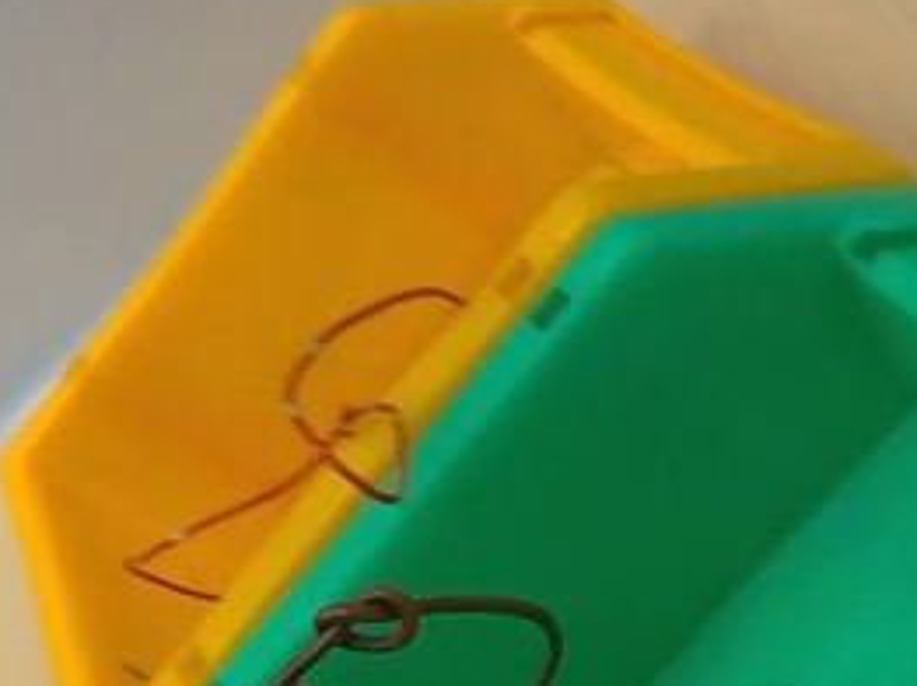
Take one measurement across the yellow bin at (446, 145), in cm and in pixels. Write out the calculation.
Actual size ≈ 18.2 cm
Opposite edges: (27, 559), (681, 49)
Apparent size = √((681 − 27)² + (559 − 49)²) = 829 px
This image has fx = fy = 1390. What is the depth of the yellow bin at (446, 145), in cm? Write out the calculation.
Distance = focal length × actual size ÷ apparent size = 1390 × 18.2 ÷ 829 = 30.5 cm
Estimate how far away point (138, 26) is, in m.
0.420
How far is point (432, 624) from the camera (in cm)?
24.4
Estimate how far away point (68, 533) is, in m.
0.321
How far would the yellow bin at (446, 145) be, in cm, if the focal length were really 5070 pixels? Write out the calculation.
Distance = focal length × actual size ÷ apparent size = 5070 × 18.2 ÷ 829 = 111.3 cm
